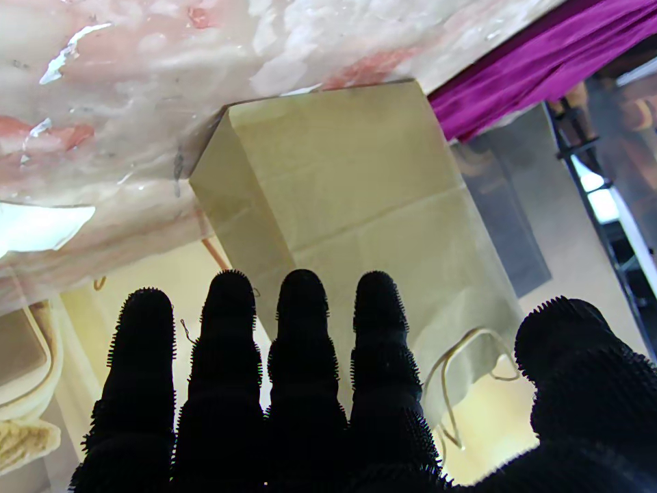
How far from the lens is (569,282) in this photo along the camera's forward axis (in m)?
0.974

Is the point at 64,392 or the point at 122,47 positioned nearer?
the point at 122,47

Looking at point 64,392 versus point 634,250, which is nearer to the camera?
point 64,392

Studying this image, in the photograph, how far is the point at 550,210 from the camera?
0.988 m

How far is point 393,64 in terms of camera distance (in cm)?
31.0

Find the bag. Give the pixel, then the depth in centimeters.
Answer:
(352, 218), 27.4 centimeters

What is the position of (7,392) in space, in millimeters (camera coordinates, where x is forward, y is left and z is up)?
(448, 412, -187)

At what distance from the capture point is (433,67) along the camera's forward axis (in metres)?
0.359

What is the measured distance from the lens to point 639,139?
150.4 centimetres

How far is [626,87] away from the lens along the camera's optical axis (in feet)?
5.152

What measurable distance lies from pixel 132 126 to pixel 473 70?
0.347m

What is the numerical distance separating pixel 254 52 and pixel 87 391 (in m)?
0.507

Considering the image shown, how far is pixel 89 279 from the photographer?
475 millimetres

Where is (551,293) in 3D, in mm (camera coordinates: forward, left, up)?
(950, -544, -115)

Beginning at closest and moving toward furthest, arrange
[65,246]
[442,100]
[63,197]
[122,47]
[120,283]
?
[122,47] → [63,197] → [65,246] → [442,100] → [120,283]

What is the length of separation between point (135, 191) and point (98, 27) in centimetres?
17.2

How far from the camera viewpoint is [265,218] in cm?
25.6

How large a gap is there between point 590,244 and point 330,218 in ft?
3.323
